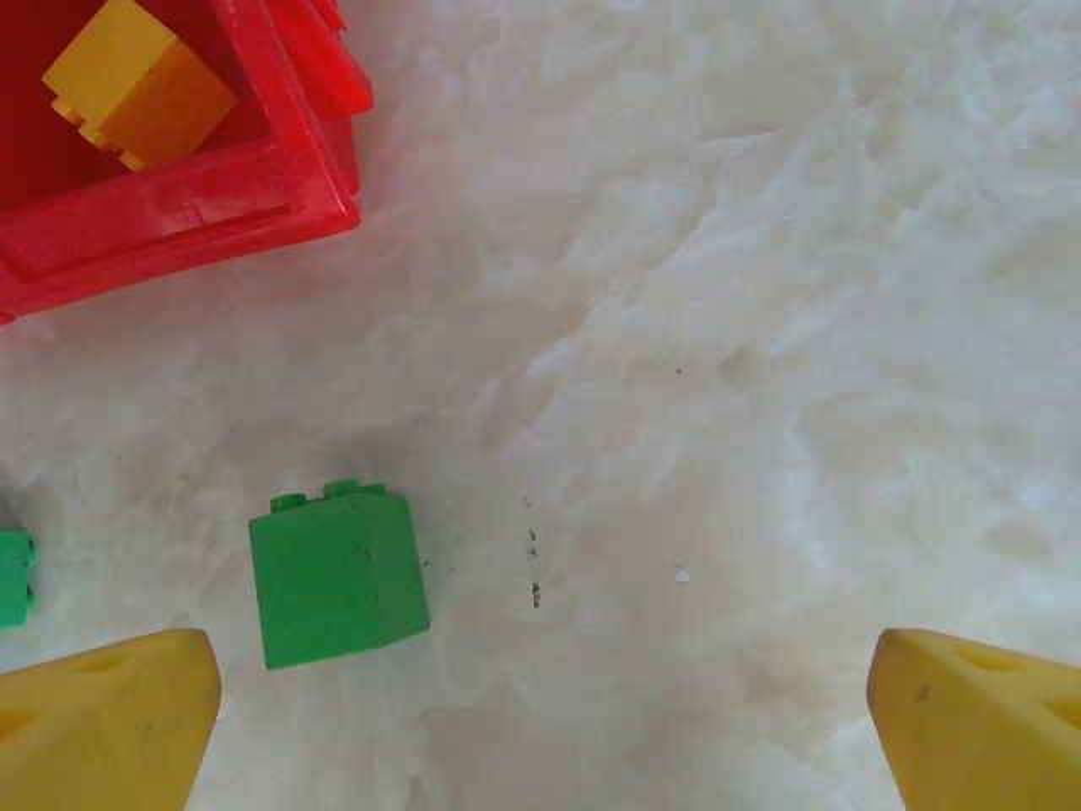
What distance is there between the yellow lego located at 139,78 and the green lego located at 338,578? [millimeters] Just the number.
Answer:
166
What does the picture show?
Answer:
A robot gripper's yellow fingers are over a pale marbled surface with green toy bricks and a red container holding a yellow brick.
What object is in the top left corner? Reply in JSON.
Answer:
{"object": "red plastic container"}
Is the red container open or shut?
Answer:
open at the top
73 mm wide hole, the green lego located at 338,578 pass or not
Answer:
yep
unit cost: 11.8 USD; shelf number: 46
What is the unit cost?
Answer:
11.8 USD
